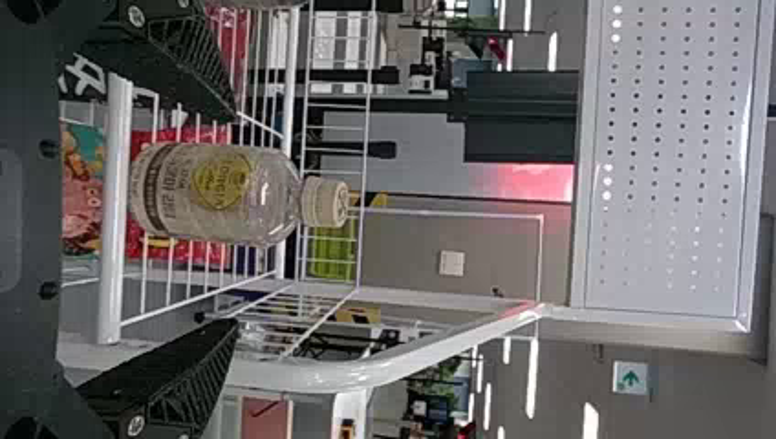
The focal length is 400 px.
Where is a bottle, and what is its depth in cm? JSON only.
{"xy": [215, 192], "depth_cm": 22.6}
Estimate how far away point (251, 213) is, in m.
0.228
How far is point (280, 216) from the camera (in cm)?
23.6
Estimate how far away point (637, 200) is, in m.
0.435
